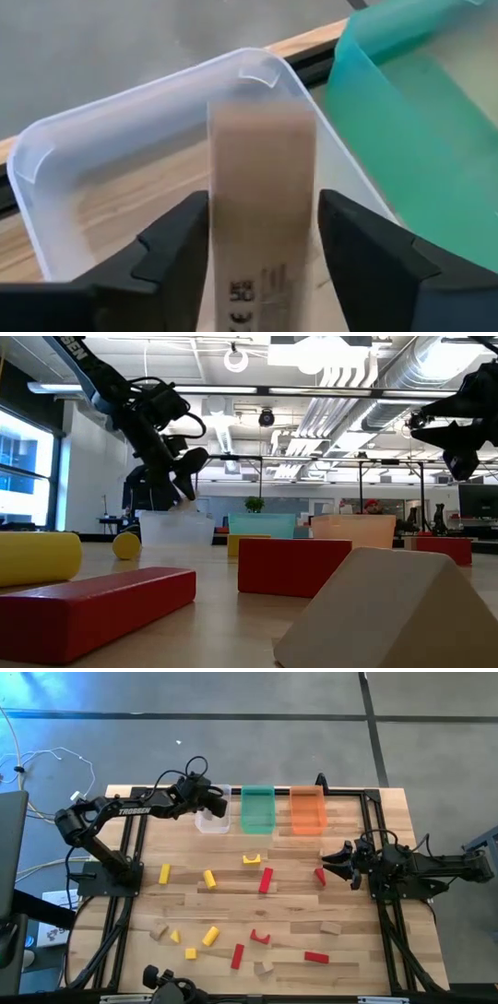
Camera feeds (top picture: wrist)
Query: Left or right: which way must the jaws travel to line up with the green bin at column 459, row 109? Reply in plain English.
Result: In the photo, the green bin at column 459, row 109 is found to the right of the gripper.
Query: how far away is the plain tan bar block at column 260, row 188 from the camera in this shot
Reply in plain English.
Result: The camera is separated from the plain tan bar block at column 260, row 188 by 3.9 inches.
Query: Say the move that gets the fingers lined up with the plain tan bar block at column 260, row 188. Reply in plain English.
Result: The planar move that aligns the end effector with the plain tan bar block at column 260, row 188 is 0.1 inches to the left and 0.4 inches up.
